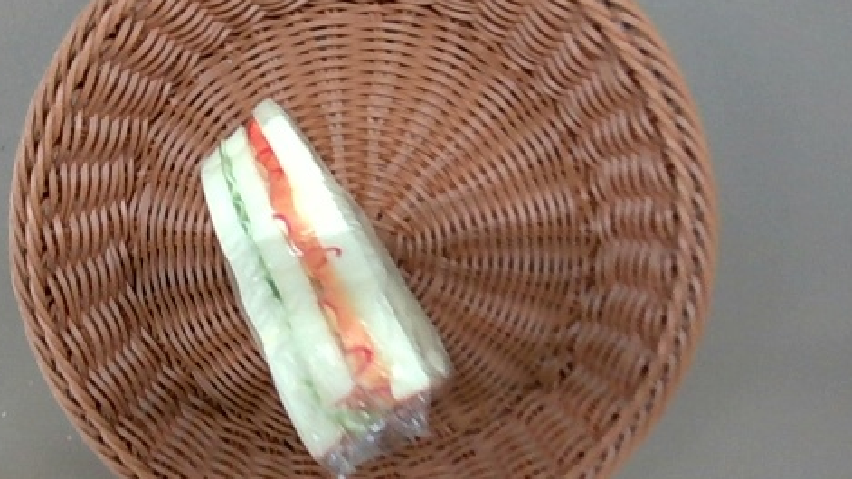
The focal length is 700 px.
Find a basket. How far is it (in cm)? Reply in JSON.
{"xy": [568, 114], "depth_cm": 31.3}
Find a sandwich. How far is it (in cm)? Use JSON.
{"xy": [322, 295], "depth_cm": 24.8}
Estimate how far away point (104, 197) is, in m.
0.319
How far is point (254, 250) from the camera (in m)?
0.270
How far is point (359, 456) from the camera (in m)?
0.234
